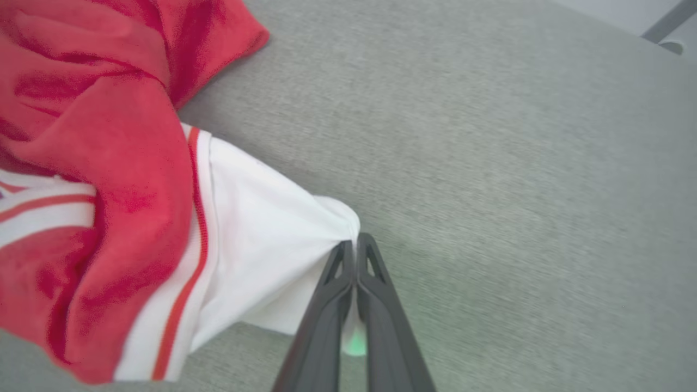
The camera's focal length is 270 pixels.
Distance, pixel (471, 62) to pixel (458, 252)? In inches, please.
5 inches.
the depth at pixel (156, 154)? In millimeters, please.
107 millimeters.
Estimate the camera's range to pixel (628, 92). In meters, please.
0.20 meters.
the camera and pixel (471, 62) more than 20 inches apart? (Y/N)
N.
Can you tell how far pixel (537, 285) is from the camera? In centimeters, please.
15 centimeters.
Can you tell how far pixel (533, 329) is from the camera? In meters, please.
0.14 meters.
